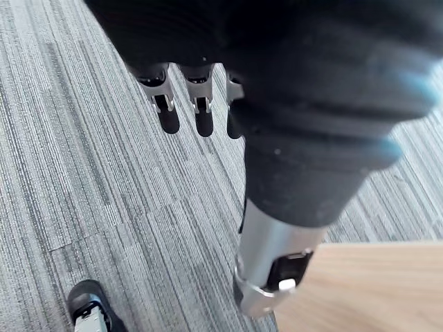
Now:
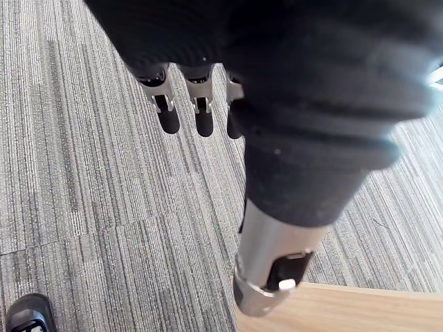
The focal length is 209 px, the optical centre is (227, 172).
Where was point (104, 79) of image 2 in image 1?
[107, 73]
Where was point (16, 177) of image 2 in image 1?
[49, 181]
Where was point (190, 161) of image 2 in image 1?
[203, 143]
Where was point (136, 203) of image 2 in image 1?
[160, 189]
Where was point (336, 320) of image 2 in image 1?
[362, 274]
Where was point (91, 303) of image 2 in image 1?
[137, 282]
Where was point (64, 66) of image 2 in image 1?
[67, 66]
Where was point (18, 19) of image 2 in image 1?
[14, 27]
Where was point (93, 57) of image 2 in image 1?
[92, 52]
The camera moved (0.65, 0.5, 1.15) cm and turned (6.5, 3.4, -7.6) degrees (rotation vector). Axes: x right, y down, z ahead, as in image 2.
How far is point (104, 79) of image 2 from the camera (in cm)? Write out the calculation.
In image 1: (107, 73)
Lens distortion: small
Corrected for the turn = (107, 73) rotated by (-6.5, -3.4, 7.6) degrees = (109, 83)
Parallax in x = 109 − 104 = 5 px, too small to triangulate
Depth by eye ≈ 53.7 cm
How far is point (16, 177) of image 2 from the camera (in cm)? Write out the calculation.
In image 1: (49, 181)
Lens distortion: small
Corrected for the turn = (49, 181) rotated by (-6.5, -3.4, 7.6) degrees = (24, 180)
Parallax in x = 24 − 16 = 8 px, too small to triangulate
Depth by eye ≈ 39.6 cm
